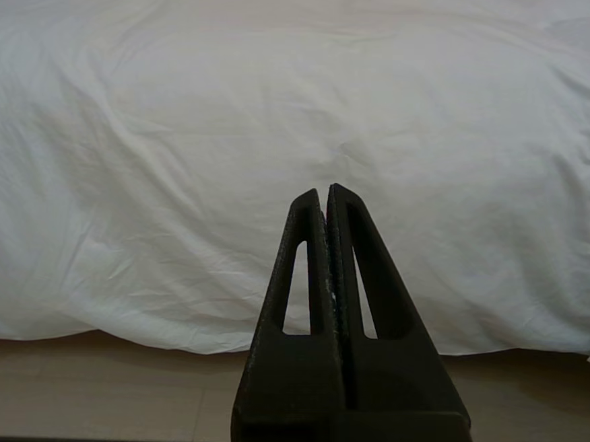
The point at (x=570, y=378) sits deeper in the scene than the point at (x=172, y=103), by 30.1 centimeters.
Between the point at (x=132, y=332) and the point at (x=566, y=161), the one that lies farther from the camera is the point at (x=132, y=332).
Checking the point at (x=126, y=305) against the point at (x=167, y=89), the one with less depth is the point at (x=167, y=89).
